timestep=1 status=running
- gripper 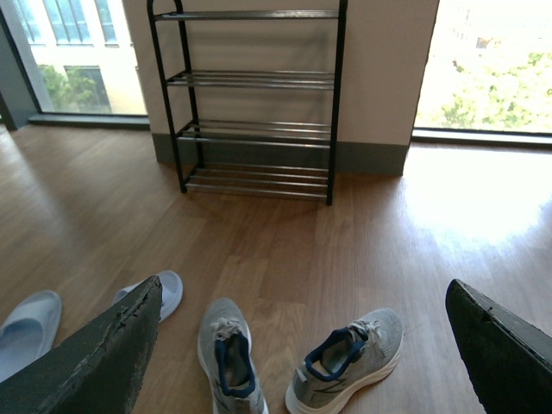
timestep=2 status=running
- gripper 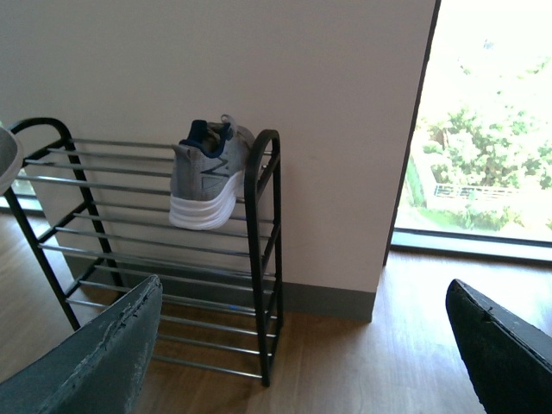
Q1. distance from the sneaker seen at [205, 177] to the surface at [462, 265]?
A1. 100.7 cm

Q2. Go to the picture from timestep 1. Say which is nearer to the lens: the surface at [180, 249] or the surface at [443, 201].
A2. That would be the surface at [180, 249].

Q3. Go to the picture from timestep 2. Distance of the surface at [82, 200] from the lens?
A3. It's 86.8 cm away.

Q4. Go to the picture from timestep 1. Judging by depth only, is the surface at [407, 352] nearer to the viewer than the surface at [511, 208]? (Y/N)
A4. Y

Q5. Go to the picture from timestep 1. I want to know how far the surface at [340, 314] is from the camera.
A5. Roughly 72.4 cm.

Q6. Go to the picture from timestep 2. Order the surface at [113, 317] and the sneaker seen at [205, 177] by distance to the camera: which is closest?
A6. The surface at [113, 317], it seems.

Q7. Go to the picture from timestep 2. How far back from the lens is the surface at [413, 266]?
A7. 113.6 cm from the camera.

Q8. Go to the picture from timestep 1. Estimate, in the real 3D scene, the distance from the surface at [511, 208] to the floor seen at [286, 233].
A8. About 72.8 cm.

